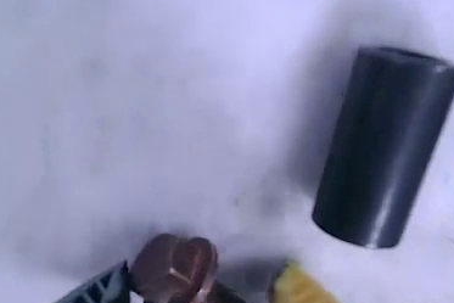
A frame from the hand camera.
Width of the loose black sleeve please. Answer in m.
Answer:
0.018
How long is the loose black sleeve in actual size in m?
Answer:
0.037
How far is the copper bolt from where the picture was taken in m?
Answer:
0.110
